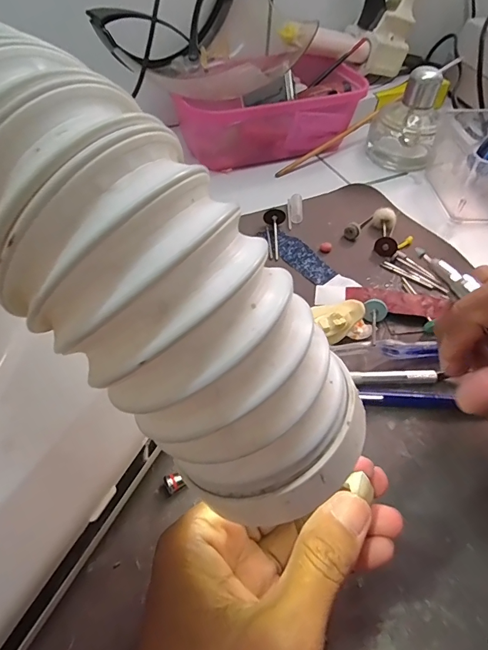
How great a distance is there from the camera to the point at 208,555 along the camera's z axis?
0.138 meters

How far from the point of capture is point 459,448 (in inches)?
8.65

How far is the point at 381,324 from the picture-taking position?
0.276m

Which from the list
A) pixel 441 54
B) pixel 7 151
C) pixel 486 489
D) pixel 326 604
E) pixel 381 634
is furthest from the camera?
pixel 441 54

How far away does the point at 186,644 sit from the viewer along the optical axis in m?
0.118

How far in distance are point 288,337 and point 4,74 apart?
3.19 inches

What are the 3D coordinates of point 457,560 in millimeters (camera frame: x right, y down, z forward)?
(102, 113, 186)

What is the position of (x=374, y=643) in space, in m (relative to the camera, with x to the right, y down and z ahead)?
(0.055, 0.136, 0.166)

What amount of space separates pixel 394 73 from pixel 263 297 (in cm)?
51.4

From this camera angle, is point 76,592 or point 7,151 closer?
point 7,151

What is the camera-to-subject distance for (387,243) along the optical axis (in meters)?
0.314

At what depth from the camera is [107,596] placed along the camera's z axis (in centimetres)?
17.3

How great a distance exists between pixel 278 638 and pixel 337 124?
425 millimetres

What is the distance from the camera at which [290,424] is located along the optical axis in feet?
0.313

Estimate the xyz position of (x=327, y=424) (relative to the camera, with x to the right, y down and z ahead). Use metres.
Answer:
(0.022, 0.027, 0.106)

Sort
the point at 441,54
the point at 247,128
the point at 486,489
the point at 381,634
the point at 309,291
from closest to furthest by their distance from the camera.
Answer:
1. the point at 381,634
2. the point at 486,489
3. the point at 309,291
4. the point at 247,128
5. the point at 441,54

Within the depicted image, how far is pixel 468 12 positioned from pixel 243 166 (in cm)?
41.2

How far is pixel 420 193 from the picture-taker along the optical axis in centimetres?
39.1

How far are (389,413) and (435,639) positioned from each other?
0.105m

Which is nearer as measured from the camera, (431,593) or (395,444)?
(431,593)

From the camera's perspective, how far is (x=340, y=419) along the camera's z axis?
109 mm

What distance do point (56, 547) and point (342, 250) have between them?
0.904 ft

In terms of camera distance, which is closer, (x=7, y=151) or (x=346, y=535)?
(x=7, y=151)
